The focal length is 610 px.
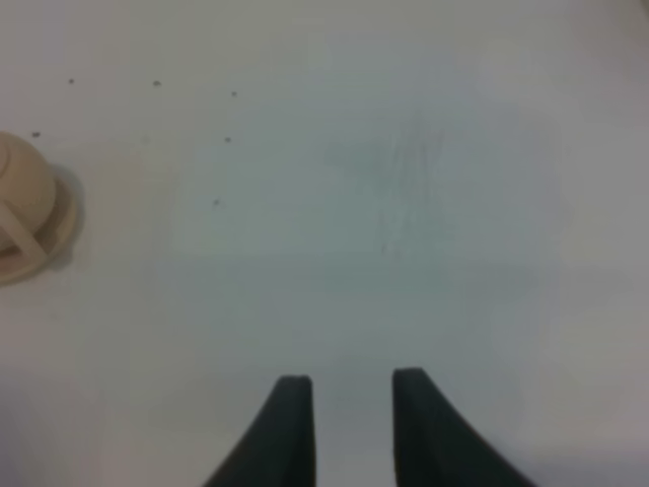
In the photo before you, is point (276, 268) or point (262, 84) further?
point (262, 84)

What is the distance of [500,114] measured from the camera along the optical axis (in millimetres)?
558

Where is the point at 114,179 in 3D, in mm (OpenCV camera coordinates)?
(-170, -56, 503)

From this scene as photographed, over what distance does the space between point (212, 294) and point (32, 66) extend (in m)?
0.335

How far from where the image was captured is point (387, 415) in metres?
0.374

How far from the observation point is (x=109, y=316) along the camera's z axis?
1.375 feet

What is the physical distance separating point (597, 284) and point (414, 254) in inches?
5.10

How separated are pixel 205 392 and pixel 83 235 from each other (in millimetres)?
166

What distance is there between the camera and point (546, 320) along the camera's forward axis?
1.371 feet

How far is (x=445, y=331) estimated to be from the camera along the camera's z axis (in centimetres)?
41.2

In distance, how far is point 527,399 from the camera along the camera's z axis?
1.250 ft

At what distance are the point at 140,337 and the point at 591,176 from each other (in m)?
0.376

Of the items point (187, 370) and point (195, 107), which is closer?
point (187, 370)

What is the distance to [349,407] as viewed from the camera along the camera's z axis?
0.378 metres

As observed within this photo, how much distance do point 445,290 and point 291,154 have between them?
182 millimetres

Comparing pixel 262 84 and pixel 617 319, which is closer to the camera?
pixel 617 319

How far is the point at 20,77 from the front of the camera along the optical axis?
1.927ft

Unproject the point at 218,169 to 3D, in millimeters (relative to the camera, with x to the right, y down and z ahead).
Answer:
(-87, -64, 511)

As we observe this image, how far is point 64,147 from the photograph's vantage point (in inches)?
20.67

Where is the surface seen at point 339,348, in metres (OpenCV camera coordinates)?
(0.011, 0.067, 0.404)

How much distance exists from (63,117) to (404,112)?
0.306 m
